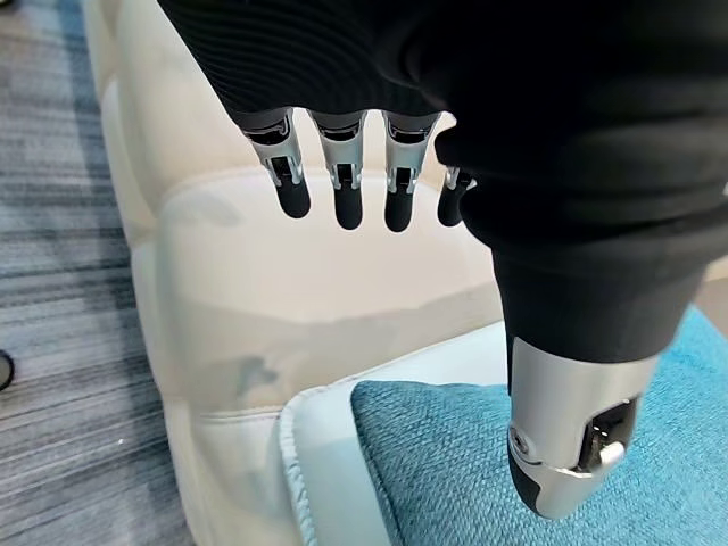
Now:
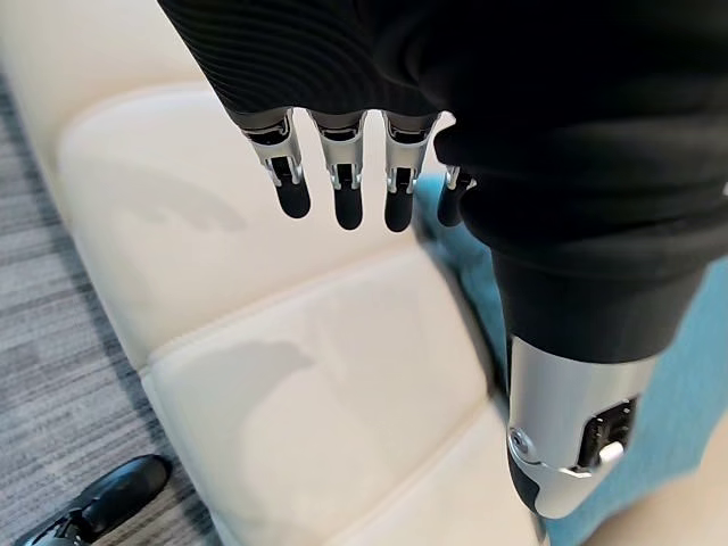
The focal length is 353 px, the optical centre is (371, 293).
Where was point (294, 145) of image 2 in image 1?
on the gripper
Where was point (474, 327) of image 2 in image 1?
hidden
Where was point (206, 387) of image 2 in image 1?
hidden
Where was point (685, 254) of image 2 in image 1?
on the gripper
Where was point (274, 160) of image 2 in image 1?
on the gripper
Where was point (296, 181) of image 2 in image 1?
on the gripper
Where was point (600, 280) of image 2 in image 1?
on the gripper
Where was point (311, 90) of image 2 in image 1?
on the gripper
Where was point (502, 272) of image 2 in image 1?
on the gripper
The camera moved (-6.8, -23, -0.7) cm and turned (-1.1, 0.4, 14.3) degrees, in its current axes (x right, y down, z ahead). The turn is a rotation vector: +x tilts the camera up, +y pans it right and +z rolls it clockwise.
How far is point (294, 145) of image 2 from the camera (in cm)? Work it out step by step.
In image 1: it moves with the camera, so can't triangulate
Depth by eye ~ 13.9 cm
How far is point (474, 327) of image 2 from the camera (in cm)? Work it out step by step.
In image 1: hidden, so can't triangulate
Depth by eye ~ 38.8 cm
